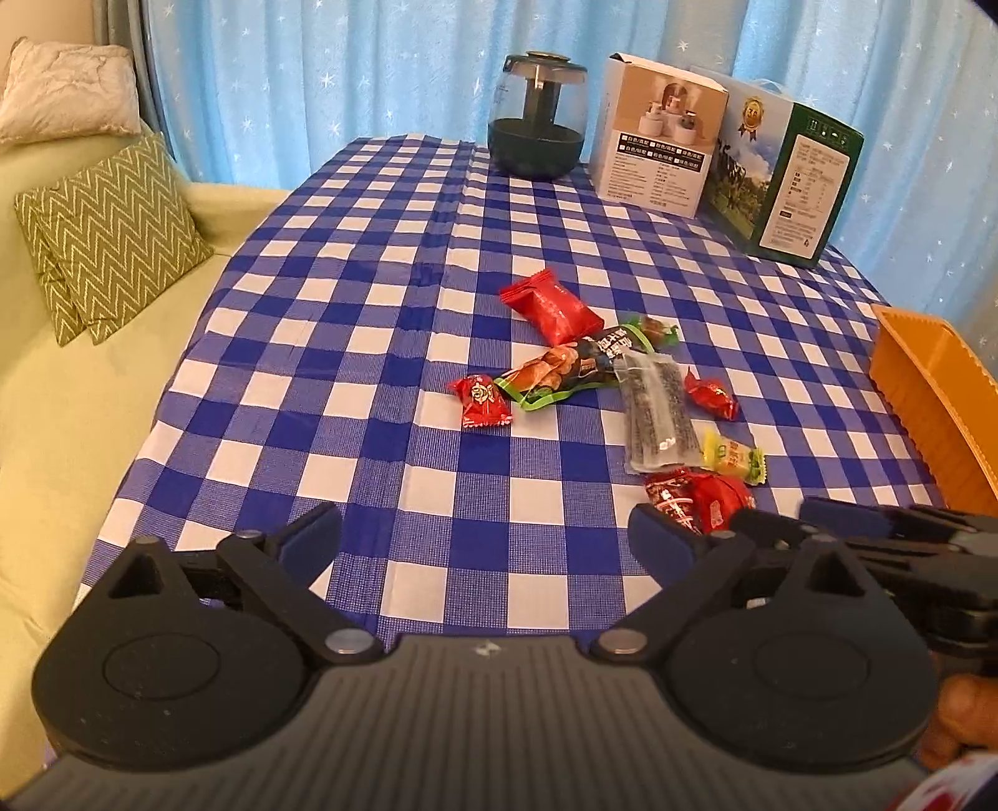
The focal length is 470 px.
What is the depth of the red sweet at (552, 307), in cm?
33.6
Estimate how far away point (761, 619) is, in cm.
5.7
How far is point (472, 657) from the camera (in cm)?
5.7
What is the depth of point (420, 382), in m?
0.284
